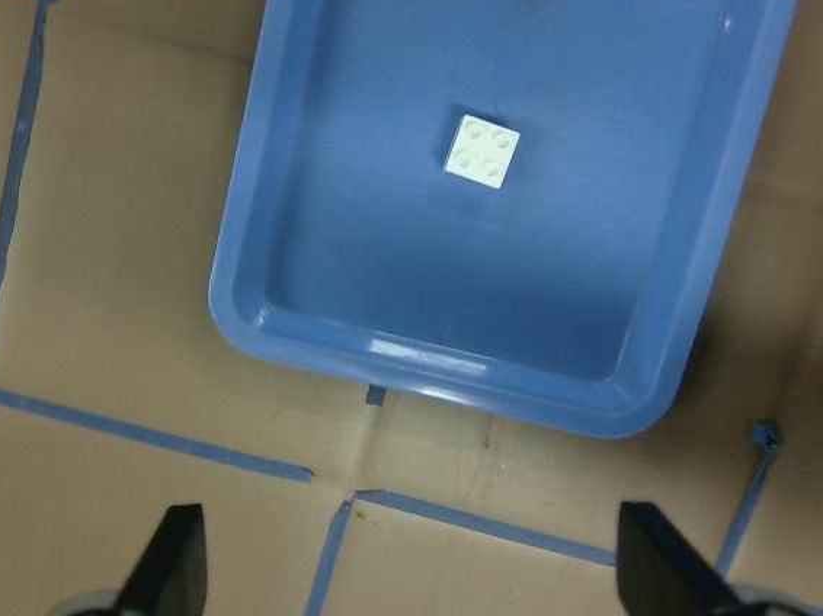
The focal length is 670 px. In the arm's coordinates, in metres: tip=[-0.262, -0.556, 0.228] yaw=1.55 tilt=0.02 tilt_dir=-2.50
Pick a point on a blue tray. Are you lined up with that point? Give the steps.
Blue tray: at (621, 41)
Going straight down, the gripper lands at: (390, 326)
Error right in the image ≈ 0.133 m
Error up in the image ≈ 0.161 m
Image right, in the arm's axes = (cos(yaw), sin(yaw)) = (cos(1.55), sin(1.55)) = (0.021, 1.000)
Image up, in the arm's axes = (-sin(yaw), cos(yaw)) = (-1.000, 0.021)
Move = error right × image right + error up × image up = 0.133 × (0.021, 1.000) + 0.161 × (-1.000, 0.021) = (-0.158, 0.136) m
New position = tip + move = (-0.262, -0.556) + (-0.158, 0.136) = (-0.420, -0.420) m
Length of the move = √((-0.158)² + 0.136²) = 0.208 m
Lined up (within 0.02 m)? 0.208 ≥ 0.02, so no
